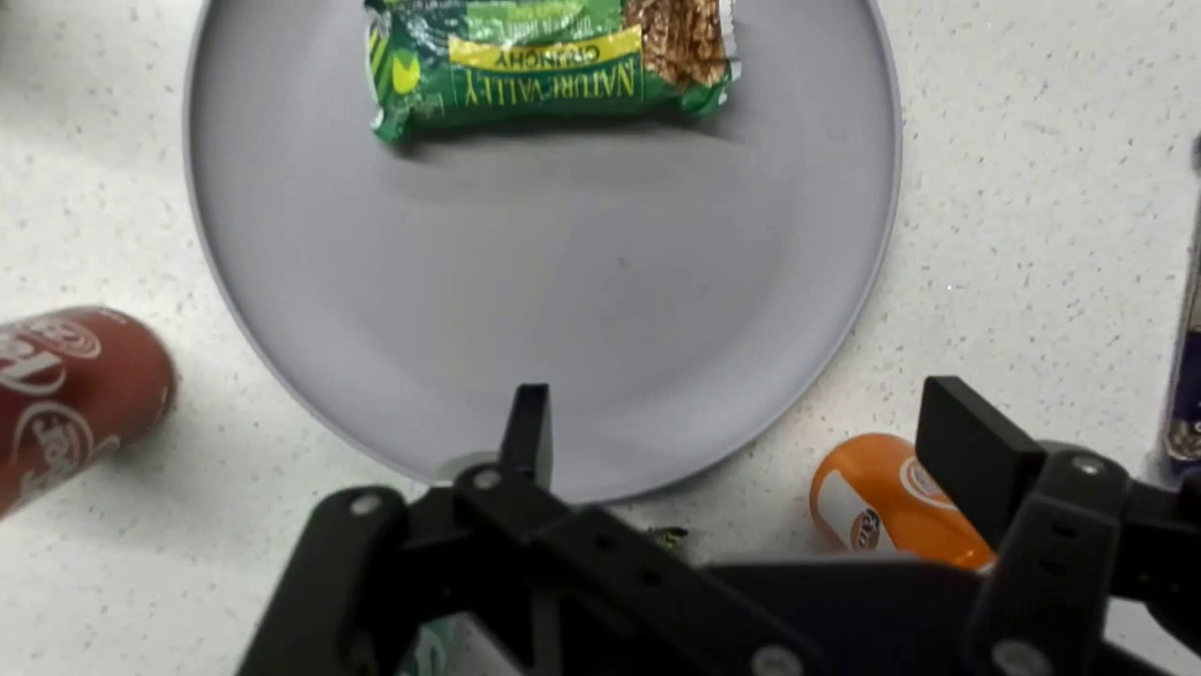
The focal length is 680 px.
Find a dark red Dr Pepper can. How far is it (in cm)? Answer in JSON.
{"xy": [80, 395], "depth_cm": 22.2}
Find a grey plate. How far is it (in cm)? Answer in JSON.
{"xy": [583, 272], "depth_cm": 27.8}
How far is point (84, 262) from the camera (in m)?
0.266
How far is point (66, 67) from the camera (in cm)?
25.2
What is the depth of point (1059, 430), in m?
0.311
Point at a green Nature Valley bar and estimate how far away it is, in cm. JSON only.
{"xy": [554, 69], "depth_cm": 23.7}
